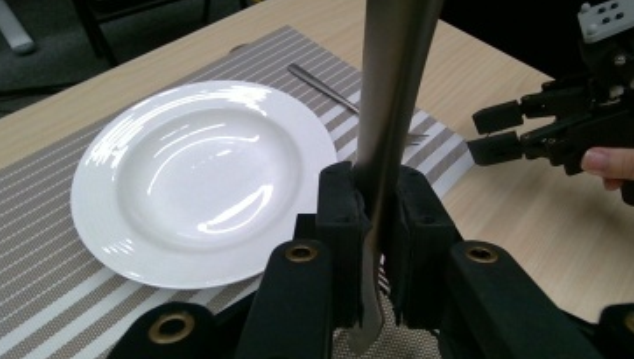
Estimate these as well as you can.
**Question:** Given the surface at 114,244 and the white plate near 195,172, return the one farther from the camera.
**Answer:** white plate near 195,172

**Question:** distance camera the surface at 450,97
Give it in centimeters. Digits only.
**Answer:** 43.0

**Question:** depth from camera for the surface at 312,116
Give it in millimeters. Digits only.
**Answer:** 356

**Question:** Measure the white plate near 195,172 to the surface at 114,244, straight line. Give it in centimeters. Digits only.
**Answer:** 9.4

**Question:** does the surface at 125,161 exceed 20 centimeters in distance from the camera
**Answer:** Yes

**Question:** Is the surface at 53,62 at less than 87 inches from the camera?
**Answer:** Yes

